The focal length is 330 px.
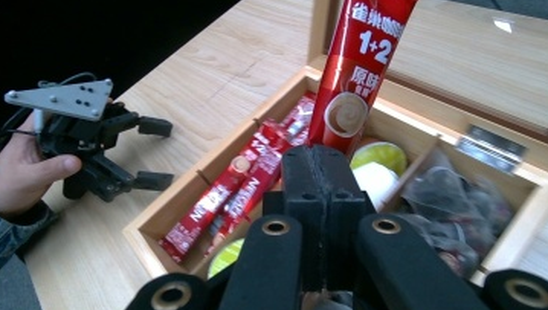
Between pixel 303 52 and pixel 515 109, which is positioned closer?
pixel 515 109

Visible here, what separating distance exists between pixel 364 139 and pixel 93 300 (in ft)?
1.01

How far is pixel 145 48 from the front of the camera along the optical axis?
1.09 meters

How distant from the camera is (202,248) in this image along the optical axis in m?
0.30

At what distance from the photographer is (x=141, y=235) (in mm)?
270

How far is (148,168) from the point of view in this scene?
1.373 feet

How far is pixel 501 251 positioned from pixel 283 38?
397mm

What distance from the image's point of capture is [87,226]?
15.52 inches

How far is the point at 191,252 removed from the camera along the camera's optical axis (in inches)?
11.84

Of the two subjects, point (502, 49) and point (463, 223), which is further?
point (502, 49)

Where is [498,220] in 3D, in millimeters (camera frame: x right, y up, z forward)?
(152, -44, 220)

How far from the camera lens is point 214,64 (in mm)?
505

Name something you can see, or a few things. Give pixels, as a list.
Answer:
- red sachet [364,57]

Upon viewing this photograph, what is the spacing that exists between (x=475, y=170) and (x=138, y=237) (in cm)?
26.2

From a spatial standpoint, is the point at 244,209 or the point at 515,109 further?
the point at 515,109

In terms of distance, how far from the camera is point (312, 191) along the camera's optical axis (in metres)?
0.08

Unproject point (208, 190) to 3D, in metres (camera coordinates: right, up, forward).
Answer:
(-0.058, -0.031, 0.297)

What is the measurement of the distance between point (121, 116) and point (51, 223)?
0.16 metres
